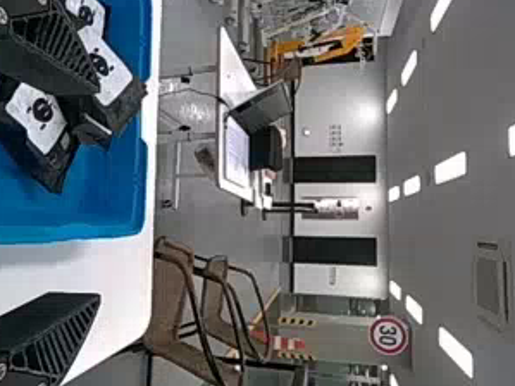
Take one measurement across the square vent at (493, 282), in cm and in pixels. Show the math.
Actual size ≈ 83.4 cm
Opposite edges: (493, 242), (493, 326)
Size in the image = 326 − 242 = 84 px
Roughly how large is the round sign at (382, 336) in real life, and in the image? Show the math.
Actual size ≈ 44.3 cm
Opposite edges: (369, 336), (407, 336)
Size in the image = 407 − 369 = 38 px
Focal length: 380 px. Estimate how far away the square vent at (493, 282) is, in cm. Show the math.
Distance from the camera = focal length × actual size / size in the image = 380 × 83.4 / 84 = 377.3 cm
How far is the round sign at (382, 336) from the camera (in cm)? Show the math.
Distance from the camera = focal length × actual size / size in the image = 380 × 44.3 / 38 = 443.0 cm
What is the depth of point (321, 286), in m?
9.251
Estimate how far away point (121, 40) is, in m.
0.485
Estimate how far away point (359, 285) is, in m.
8.988
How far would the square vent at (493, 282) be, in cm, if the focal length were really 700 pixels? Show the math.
Distance from the camera = focal length × actual size / size in the image = 700 × 83.4 / 84 = 695.0 cm
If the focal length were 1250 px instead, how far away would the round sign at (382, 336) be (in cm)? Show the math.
Distance from the camera = focal length × actual size / size in the image = 1250 × 44.3 / 38 = 1457.2 cm
